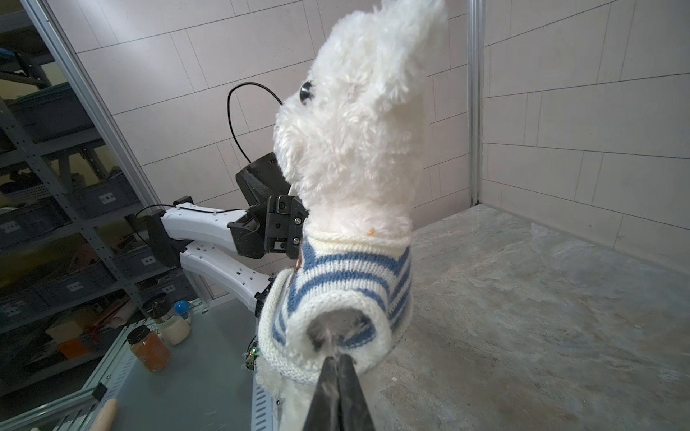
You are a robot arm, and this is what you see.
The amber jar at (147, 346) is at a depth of 57 centimetres.
